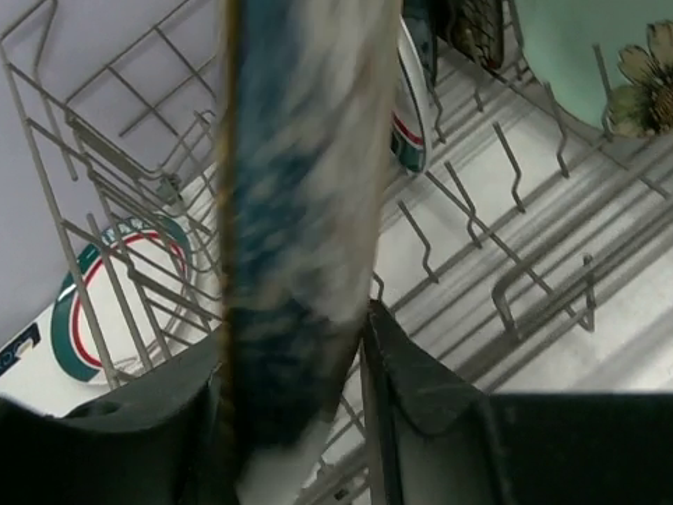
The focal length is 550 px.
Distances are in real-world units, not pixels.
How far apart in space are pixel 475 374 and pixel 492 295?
62mm

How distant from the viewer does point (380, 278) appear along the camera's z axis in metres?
0.48

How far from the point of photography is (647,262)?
40.6 centimetres

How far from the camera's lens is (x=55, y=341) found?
0.60 metres

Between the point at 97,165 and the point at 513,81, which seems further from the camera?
the point at 97,165

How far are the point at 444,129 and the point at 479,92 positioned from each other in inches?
1.83

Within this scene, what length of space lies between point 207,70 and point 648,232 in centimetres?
45.7

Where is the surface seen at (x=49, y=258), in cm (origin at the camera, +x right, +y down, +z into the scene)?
(-33.8, 0.7, 64.0)

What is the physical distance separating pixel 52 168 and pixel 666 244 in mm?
577

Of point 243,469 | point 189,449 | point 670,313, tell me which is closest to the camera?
point 189,449

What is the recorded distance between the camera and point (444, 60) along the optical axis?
1.777ft

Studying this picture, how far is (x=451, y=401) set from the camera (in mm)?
77

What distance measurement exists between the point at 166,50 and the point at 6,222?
25.2 centimetres

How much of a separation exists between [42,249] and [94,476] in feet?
2.16

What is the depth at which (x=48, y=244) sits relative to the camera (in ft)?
2.06

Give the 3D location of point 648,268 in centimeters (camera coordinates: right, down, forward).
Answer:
(23.2, 1.2, 40.5)

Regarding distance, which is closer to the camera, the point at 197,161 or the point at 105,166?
the point at 105,166

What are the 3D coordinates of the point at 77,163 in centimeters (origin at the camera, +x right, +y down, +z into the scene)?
(-27.9, -9.6, 58.5)

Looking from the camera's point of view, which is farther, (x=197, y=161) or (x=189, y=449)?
(x=197, y=161)

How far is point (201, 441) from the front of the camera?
0.254 ft

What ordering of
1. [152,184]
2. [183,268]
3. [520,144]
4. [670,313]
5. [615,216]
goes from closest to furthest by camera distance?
[670,313] → [615,216] → [520,144] → [183,268] → [152,184]

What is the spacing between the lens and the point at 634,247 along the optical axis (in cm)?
40.9

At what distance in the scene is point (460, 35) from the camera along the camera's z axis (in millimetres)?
509
